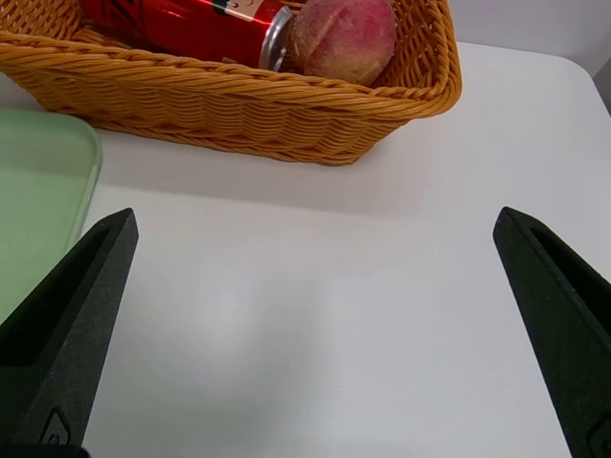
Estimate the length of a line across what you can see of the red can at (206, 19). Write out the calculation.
Actual span ≈ 15.3 cm
Endpoints: (79, 2), (286, 30)
Apparent span = √((286 - 79)² + (30 - 2)²) = 209 px
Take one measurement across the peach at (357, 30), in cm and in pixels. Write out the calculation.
Actual span ≈ 7.1 cm
Endpoints: (292, 19), (396, 38)
Apparent span = √((396 - 292)² + (38 - 19)²) = 106 px
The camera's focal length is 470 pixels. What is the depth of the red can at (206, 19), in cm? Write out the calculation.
Depth = focal length × actual span / apparent span = 470 × 15.3 / 209 = 34.4 cm
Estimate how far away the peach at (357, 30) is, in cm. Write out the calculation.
Depth = focal length × actual span / apparent span = 470 × 7.1 / 106 = 31.5 cm
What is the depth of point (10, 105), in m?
0.336
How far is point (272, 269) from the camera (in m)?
0.290
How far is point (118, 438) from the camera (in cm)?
22.5
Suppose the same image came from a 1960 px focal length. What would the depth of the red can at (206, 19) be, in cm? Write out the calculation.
Depth = focal length × actual span / apparent span = 1960 × 15.3 / 209 = 143.5 cm
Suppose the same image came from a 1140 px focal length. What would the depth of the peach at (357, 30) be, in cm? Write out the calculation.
Depth = focal length × actual span / apparent span = 1140 × 7.1 / 106 = 76.4 cm
